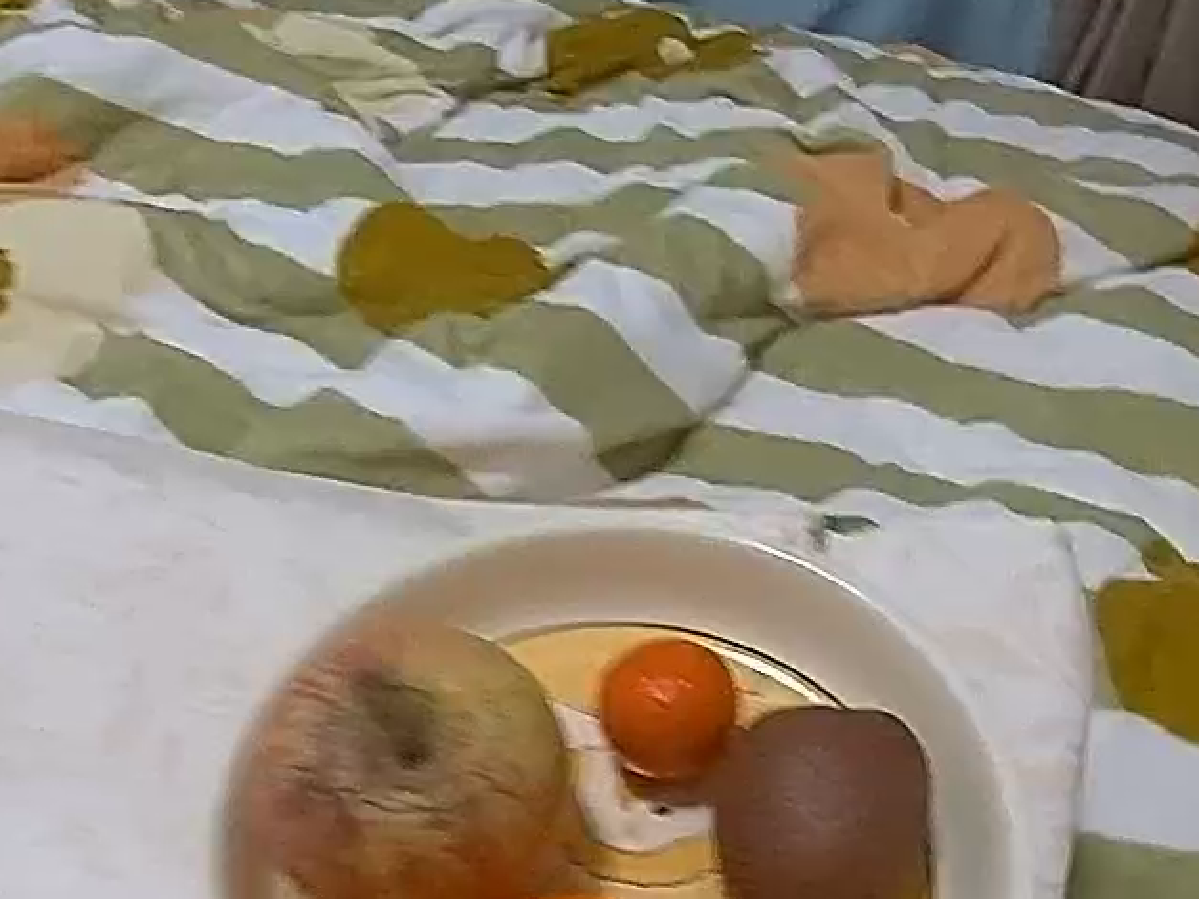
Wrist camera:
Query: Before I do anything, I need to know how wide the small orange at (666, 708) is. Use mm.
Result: approximately 36 mm
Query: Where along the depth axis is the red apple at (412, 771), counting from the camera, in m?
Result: approximately 0.25 m
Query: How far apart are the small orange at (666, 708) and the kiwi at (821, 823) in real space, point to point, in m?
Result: approximately 0.05 m
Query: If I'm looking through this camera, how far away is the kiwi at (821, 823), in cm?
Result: approximately 25 cm
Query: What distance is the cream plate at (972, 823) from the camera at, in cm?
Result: approximately 27 cm
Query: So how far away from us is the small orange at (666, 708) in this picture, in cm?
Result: approximately 29 cm
